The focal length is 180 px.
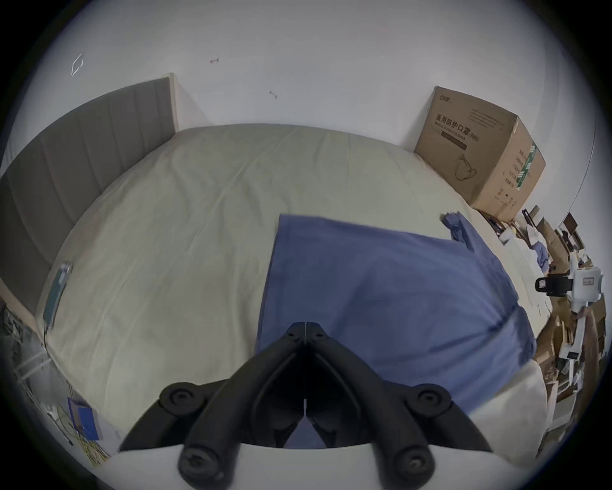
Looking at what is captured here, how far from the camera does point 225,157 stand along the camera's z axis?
1.605ft

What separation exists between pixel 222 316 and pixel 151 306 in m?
0.114

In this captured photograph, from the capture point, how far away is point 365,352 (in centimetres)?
18.9

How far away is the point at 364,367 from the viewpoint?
6.2 centimetres

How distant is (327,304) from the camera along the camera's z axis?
23.0cm

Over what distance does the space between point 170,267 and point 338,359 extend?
27.8cm

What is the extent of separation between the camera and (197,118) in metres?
0.759

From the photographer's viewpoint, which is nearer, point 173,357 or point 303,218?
point 173,357

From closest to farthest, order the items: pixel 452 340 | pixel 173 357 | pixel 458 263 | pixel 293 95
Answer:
pixel 173 357 < pixel 452 340 < pixel 458 263 < pixel 293 95

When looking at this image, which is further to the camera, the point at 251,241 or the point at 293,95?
the point at 293,95

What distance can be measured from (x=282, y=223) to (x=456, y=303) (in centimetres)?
36.2

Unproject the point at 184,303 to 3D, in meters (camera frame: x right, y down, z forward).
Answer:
(-0.164, 0.078, 0.201)

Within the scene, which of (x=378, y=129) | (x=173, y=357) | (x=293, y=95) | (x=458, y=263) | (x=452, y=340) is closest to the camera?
(x=173, y=357)

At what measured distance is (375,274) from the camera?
10.74 inches

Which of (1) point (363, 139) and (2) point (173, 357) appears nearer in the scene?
(2) point (173, 357)

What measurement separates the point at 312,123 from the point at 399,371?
1.098 m

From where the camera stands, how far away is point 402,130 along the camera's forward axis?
2.880ft

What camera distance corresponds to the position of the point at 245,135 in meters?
0.651

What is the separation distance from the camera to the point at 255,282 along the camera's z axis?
0.239m

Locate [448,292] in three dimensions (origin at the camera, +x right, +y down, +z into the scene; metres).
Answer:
(0.268, 0.087, 0.266)

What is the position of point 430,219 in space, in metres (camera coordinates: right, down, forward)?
(0.337, -0.072, 0.414)

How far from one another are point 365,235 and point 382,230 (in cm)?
4.9

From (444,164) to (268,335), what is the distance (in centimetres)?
109.0
